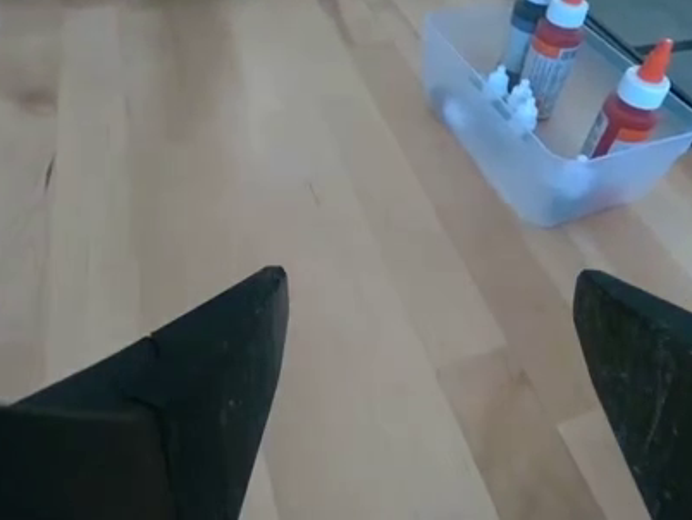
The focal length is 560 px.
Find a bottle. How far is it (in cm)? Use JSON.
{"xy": [627, 121], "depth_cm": 35.4}
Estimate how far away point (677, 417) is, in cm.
7.5
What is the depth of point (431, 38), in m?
0.420
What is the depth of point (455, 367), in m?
0.297
